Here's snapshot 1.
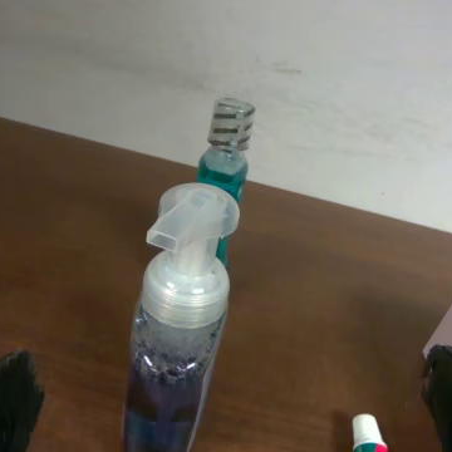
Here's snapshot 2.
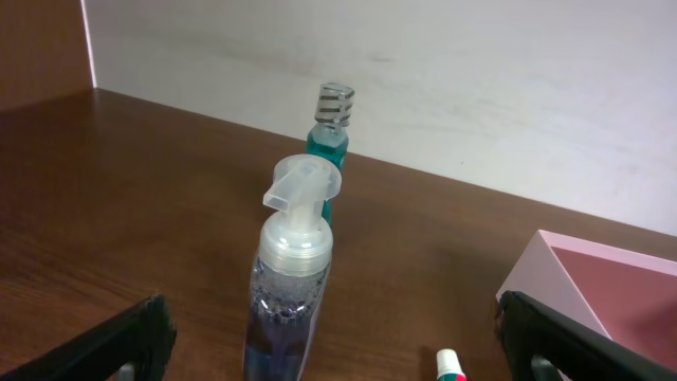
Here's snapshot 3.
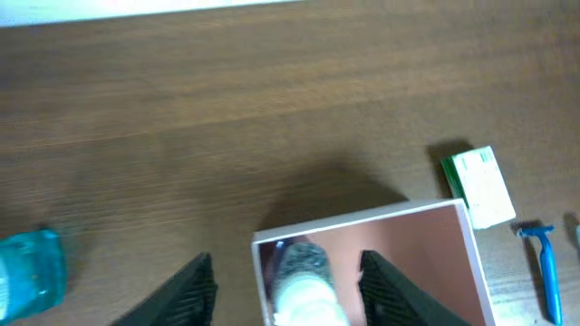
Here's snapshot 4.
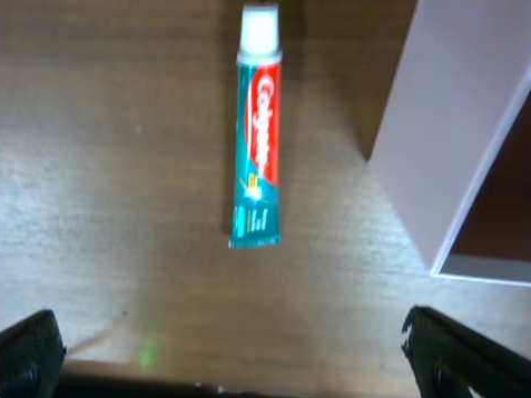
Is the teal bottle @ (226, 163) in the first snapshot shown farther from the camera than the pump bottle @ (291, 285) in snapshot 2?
yes
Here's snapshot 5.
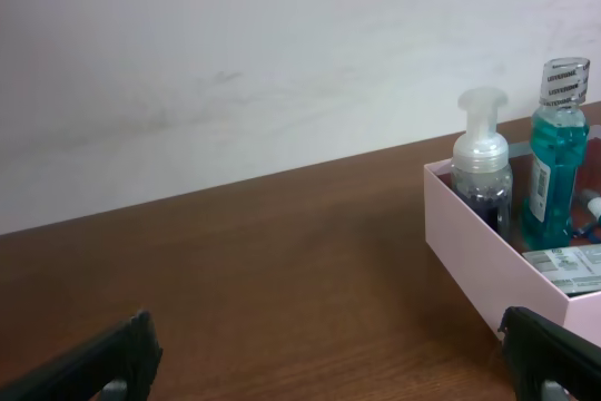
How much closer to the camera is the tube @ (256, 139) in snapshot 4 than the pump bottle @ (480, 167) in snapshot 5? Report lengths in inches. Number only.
3.8
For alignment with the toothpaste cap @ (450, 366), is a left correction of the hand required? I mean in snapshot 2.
no
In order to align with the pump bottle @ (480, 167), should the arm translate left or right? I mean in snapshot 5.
right
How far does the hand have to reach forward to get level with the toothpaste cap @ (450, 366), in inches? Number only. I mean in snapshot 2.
4.2
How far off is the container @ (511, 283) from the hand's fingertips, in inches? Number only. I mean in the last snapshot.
7.5
